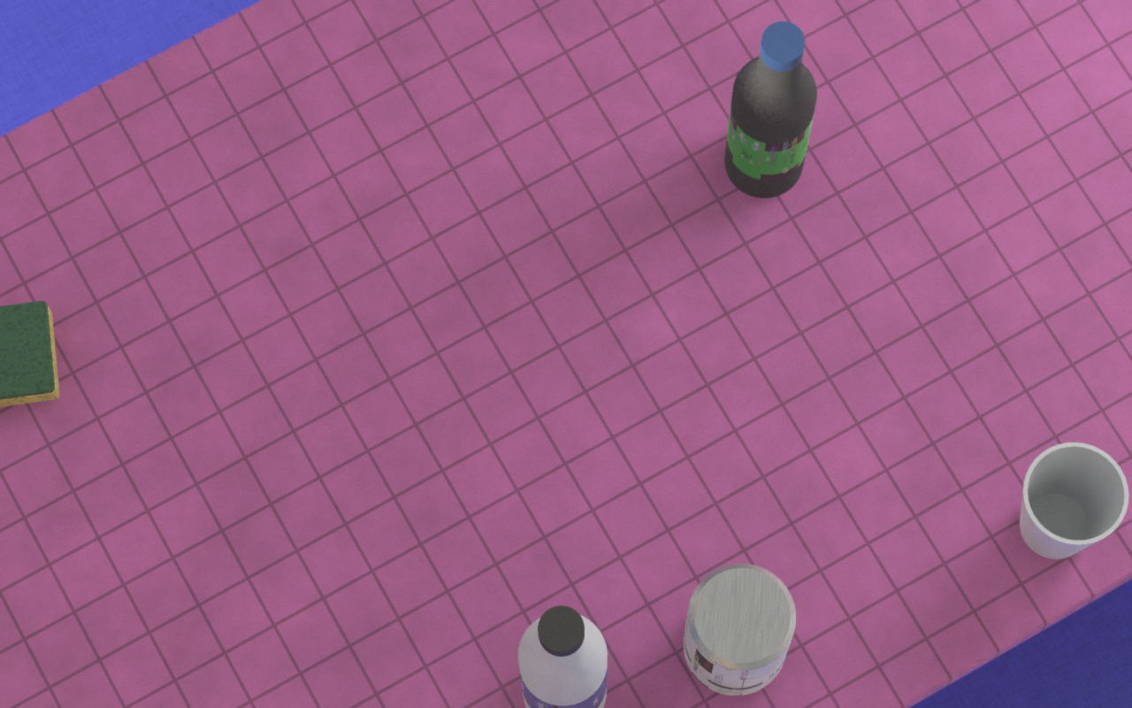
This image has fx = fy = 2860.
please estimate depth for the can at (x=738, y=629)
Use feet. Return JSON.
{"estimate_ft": 6.4}
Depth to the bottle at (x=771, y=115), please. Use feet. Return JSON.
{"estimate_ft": 6.6}
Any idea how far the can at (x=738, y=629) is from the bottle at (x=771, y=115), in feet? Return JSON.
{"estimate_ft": 1.2}
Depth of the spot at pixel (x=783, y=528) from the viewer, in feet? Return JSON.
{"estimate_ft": 6.8}
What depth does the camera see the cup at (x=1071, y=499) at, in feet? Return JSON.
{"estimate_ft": 6.8}
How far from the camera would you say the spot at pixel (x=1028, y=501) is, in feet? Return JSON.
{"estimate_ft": 6.8}
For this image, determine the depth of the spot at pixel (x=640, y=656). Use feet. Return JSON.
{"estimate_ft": 6.8}
